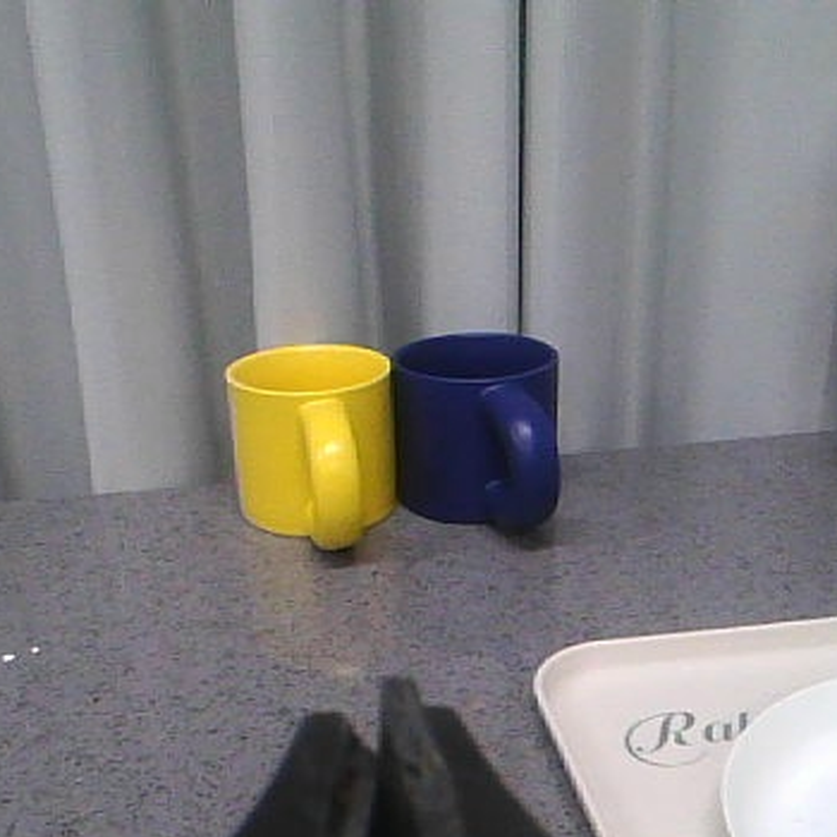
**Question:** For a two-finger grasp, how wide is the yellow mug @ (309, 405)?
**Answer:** I'd say 8.2 centimeters.

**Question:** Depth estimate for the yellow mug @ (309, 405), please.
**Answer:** The yellow mug @ (309, 405) sits about 57.9 centimeters away.

